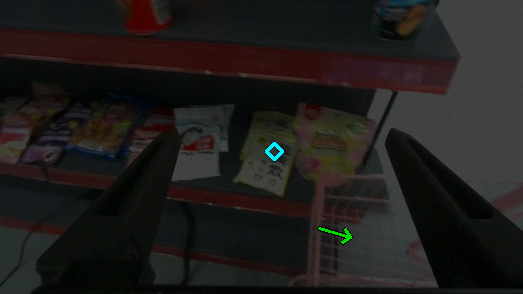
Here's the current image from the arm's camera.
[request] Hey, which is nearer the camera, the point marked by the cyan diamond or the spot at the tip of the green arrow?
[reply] It looks like the point marked by the cyan diamond is nearer.
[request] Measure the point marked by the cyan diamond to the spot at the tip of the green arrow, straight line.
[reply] Estimated: 554 mm.
